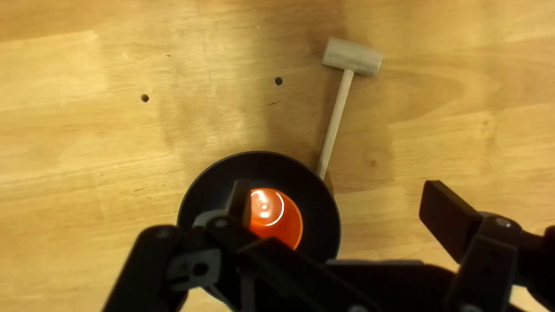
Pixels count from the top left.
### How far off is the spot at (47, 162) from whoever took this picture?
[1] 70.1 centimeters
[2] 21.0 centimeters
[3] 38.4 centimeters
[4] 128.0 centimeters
3

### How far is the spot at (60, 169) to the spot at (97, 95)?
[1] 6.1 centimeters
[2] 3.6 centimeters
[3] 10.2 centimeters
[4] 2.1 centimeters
3

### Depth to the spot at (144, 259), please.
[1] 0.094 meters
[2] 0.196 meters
1

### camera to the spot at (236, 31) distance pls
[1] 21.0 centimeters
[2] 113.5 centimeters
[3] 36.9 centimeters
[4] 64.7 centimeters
3

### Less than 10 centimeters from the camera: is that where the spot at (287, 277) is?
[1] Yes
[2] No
1

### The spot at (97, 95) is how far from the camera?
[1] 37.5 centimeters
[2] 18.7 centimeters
1

